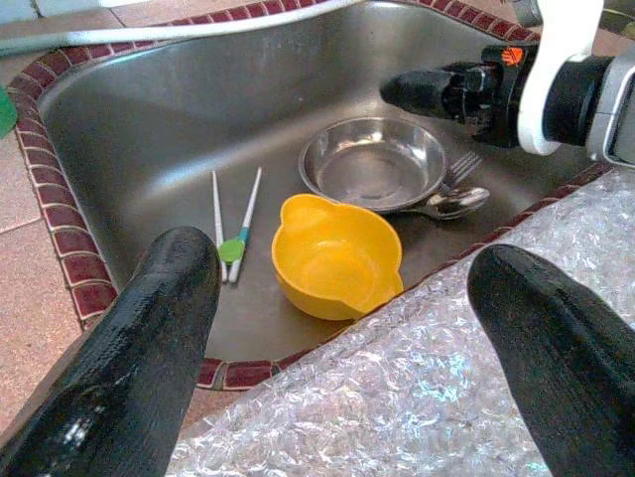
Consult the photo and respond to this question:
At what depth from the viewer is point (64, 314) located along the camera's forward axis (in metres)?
0.17

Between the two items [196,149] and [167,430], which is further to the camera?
[196,149]

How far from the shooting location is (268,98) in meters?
0.45

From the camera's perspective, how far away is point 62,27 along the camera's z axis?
34.9cm

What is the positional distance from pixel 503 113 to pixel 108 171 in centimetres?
32.8

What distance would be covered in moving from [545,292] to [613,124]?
17.8 cm

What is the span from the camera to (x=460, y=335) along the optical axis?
0.470 ft

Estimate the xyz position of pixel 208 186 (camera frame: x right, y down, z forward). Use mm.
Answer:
(-128, -58, 444)

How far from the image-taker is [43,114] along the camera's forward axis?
0.928 ft

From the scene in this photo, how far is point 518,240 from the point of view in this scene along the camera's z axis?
0.17 meters

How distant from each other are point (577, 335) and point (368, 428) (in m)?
0.07

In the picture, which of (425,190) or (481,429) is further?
(425,190)

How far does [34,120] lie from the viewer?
0.26 metres

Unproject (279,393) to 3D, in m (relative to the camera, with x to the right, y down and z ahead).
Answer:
(-0.014, 0.050, 0.130)

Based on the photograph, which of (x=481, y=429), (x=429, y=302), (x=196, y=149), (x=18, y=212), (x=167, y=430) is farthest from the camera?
(x=196, y=149)

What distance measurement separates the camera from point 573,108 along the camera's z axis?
0.22m

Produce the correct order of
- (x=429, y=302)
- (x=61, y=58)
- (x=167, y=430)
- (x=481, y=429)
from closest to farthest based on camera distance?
(x=167, y=430) < (x=481, y=429) < (x=429, y=302) < (x=61, y=58)

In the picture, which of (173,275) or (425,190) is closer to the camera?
(173,275)

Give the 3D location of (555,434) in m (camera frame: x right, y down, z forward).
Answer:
(0.042, 0.036, 0.073)

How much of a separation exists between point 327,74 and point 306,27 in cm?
6.7

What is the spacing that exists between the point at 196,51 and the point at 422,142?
10.95 inches

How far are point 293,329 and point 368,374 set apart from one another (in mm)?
215

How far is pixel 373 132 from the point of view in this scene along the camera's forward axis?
517mm
